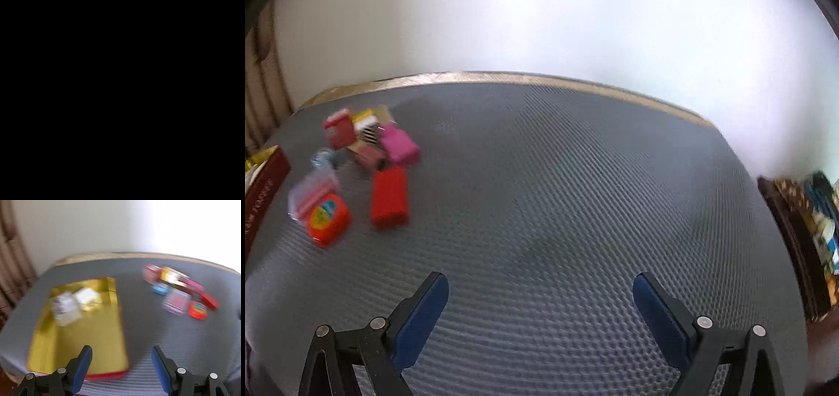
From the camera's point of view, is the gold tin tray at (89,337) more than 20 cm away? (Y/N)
Y
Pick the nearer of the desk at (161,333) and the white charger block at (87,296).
the desk
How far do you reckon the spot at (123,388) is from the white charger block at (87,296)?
approximately 22.3 cm
